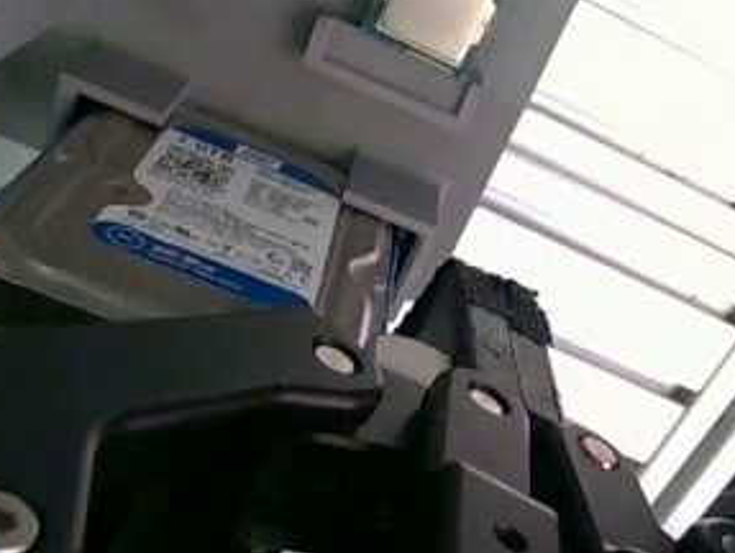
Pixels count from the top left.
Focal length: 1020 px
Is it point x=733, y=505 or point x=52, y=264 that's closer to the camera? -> point x=52, y=264
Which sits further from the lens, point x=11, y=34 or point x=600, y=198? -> point x=600, y=198
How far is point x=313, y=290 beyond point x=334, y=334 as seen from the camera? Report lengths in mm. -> 154
